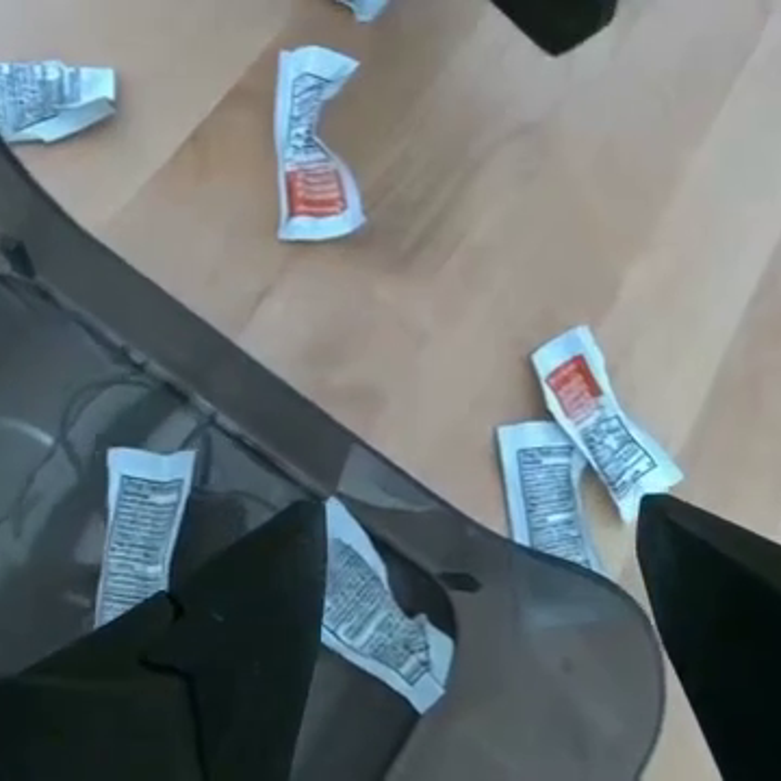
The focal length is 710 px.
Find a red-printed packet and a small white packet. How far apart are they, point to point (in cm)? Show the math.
Red-printed packet: at (628, 456), depth ≈ 22.8 cm
Small white packet: at (317, 194), depth ≈ 21.2 cm
Gap in the image plane ≈ 12.7 cm
Depth gap = 22.8 - 21.2 = 1.6 cm
Straight-line distance = sqrt(gap in the image plane^2 + depth gap^2) = sqrt(12.7^2 + 1.6^2) = 12.8 cm
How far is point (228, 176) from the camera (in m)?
0.208
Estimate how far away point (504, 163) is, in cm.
23.8
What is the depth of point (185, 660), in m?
0.061
